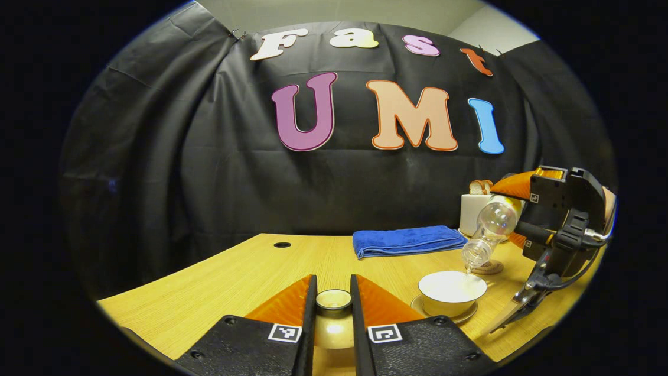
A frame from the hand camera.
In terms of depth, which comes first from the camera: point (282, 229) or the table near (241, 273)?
The nearer one is the table near (241, 273).
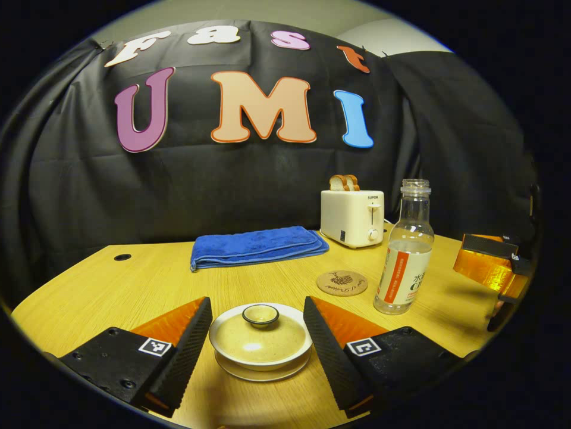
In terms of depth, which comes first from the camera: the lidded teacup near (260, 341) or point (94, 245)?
The nearer one is the lidded teacup near (260, 341).
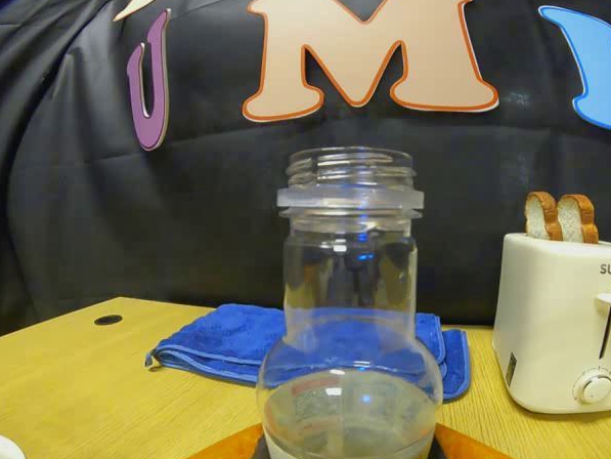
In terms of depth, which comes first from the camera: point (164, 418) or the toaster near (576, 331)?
The nearer one is the toaster near (576, 331).
